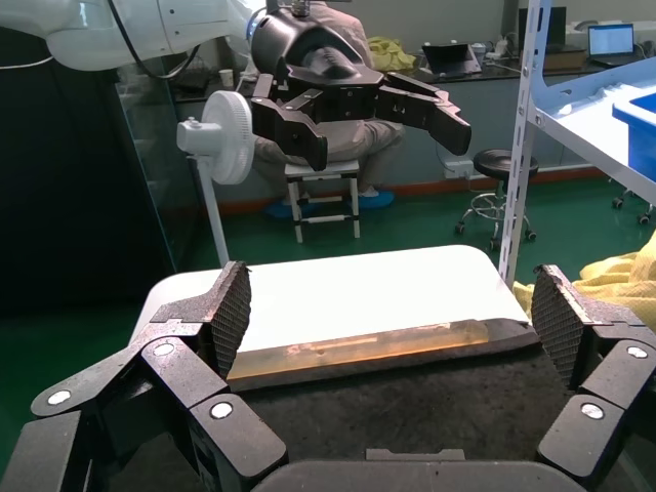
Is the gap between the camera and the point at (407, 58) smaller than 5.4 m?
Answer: Yes
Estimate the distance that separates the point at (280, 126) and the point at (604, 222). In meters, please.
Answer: Just about 2.55 m.
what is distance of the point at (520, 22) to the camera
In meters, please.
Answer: 2.74 m or so.
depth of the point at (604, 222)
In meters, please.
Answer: Approximately 2.31 m.
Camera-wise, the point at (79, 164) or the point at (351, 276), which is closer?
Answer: The nearer one is the point at (351, 276).
